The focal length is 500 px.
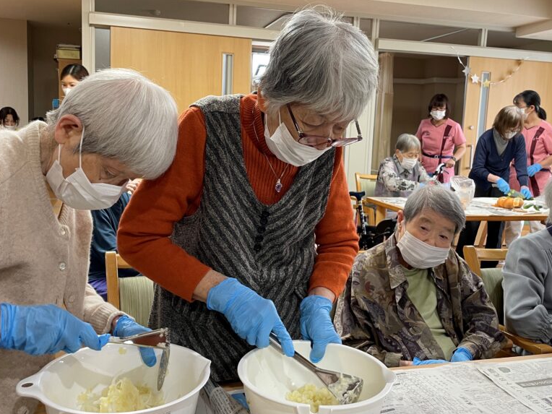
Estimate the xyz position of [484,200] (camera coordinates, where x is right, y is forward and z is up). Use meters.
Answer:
(1.80, 4.37, 0.06)

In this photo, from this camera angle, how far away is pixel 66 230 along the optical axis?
3.31 ft

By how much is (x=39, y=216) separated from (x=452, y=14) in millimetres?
5995

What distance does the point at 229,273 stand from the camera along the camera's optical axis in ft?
3.58

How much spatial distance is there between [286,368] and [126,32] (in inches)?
192

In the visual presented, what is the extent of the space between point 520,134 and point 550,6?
2.36 m

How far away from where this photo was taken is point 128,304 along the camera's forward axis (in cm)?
166

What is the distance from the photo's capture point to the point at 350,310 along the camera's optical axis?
174 cm

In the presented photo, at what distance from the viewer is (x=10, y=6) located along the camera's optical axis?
6363 millimetres

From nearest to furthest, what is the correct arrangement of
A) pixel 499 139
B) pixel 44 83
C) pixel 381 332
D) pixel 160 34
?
pixel 381 332
pixel 499 139
pixel 160 34
pixel 44 83

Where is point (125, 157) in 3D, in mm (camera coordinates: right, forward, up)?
(-279, 932, 91)

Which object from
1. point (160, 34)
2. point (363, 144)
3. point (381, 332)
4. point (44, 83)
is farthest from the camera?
point (44, 83)

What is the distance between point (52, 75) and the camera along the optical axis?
8.43m

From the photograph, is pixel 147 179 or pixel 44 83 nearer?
pixel 147 179

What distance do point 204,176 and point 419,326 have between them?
40.9 inches

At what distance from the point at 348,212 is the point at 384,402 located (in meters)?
0.44

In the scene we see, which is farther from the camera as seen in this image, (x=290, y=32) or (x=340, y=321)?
(x=340, y=321)

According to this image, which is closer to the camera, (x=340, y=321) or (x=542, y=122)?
(x=340, y=321)

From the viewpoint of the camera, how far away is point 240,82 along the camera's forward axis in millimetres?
5732

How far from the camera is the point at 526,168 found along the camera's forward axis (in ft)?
15.0

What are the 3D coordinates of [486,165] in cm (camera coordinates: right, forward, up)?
(192, 462, 38)

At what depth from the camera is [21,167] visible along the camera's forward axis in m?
0.89

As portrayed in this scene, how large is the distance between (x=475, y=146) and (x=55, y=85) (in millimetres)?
6774
